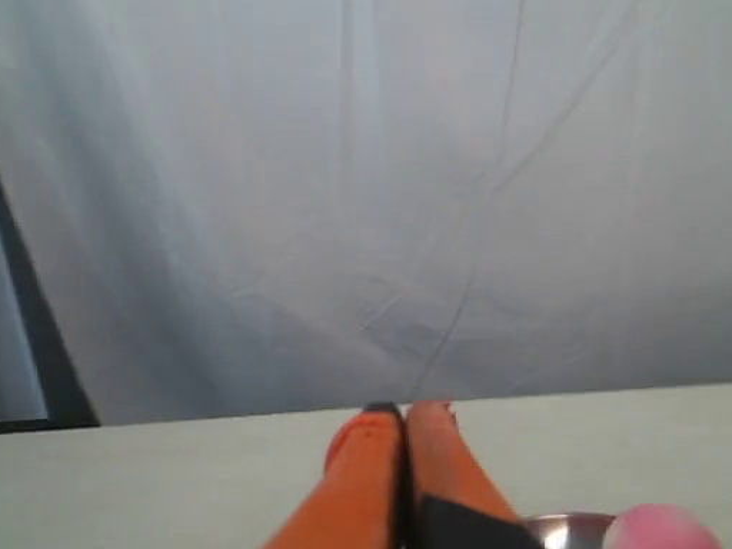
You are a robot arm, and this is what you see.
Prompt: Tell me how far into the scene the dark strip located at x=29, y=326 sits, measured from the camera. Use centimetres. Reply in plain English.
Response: From the viewpoint of this photo, the dark strip located at x=29, y=326 is 93.4 centimeters away.

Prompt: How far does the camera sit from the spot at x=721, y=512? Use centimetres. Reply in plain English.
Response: In camera coordinates, the spot at x=721, y=512 has a depth of 55.2 centimeters.

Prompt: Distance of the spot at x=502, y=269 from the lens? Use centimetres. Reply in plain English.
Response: Relative to the camera, the spot at x=502, y=269 sits at a depth of 78.9 centimeters.

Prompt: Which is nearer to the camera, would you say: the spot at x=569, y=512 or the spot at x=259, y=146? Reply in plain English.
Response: When the spot at x=569, y=512 and the spot at x=259, y=146 are compared by distance to the camera, the closer is the spot at x=569, y=512.

